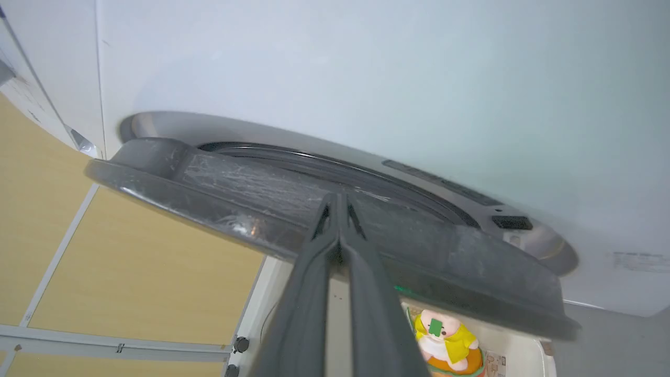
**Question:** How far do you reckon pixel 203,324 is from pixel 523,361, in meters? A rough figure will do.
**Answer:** Roughly 1.12 meters in a straight line.

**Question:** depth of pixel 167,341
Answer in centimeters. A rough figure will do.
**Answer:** Somewhere near 98 centimeters.

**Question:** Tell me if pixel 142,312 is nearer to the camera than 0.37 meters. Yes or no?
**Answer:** No

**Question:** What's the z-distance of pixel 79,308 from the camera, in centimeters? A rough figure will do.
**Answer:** Looks like 81 centimeters.

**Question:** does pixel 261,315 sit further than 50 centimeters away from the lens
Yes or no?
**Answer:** Yes

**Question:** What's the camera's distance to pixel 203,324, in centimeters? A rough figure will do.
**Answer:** Somewhere near 107 centimeters.

